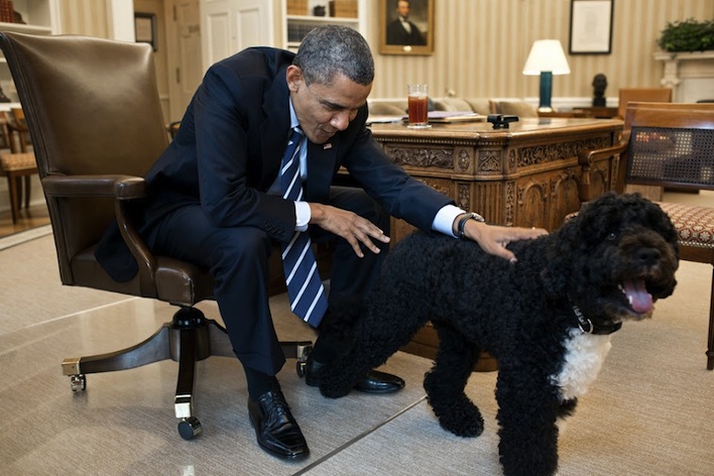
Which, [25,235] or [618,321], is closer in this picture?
[618,321]

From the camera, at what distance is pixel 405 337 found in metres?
1.87

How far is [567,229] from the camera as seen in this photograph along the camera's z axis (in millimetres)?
1361

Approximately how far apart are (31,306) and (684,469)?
111 inches

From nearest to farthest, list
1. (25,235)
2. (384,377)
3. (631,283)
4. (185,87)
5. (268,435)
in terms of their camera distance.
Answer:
(631,283)
(268,435)
(384,377)
(25,235)
(185,87)

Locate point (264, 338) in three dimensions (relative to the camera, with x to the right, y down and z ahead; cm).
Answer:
(-24, 27, 178)

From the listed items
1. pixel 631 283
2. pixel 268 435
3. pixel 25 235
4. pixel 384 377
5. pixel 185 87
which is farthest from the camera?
pixel 185 87

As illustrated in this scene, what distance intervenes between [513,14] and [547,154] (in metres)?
6.12

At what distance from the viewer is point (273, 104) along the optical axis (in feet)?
6.26

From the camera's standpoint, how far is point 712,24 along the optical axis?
287 inches

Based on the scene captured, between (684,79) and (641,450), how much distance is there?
23.2 feet

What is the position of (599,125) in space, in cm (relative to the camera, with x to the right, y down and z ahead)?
(105, -49, 292)

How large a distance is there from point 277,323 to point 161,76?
6387mm

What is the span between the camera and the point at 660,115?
114 inches

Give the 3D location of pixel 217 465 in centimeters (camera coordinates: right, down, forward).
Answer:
(-37, 60, 178)

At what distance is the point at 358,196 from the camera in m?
2.17

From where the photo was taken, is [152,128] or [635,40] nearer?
[152,128]

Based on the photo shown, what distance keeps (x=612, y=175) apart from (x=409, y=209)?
5.42ft

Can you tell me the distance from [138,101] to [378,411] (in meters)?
1.31

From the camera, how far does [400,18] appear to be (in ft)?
24.1

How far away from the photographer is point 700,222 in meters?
2.41

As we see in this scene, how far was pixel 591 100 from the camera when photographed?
819cm

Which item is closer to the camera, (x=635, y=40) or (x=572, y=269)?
(x=572, y=269)
